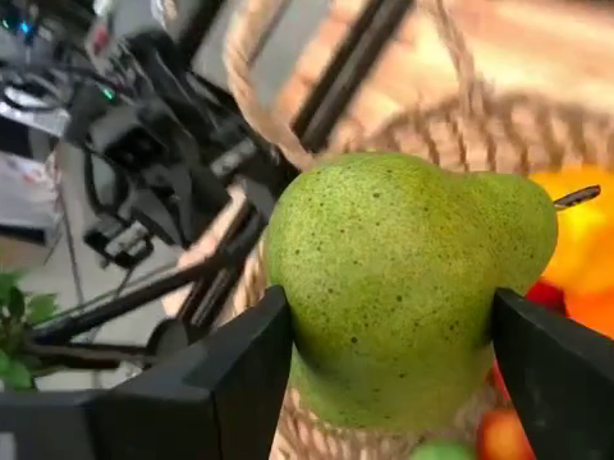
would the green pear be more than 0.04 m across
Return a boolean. true
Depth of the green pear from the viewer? 0.094 m
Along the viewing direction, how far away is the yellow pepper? 0.233 m
